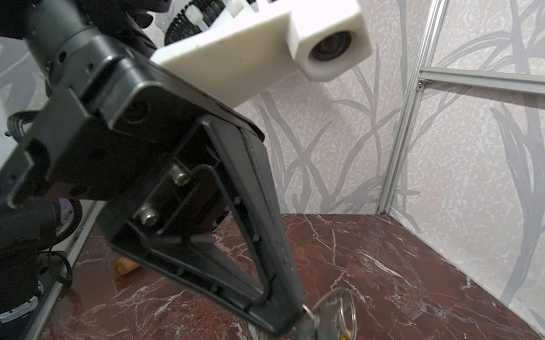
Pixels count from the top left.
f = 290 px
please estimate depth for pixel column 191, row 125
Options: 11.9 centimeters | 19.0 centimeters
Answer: 11.9 centimeters
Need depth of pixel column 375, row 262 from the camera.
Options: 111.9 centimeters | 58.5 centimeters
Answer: 58.5 centimeters
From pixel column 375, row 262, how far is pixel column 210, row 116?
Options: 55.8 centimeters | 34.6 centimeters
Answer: 55.8 centimeters
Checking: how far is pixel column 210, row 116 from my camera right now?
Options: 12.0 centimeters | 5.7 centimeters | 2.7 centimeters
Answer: 12.0 centimeters
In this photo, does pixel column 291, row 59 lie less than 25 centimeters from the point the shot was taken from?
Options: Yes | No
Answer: Yes
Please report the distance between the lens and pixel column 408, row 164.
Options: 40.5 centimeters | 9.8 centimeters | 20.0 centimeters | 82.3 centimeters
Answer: 82.3 centimeters
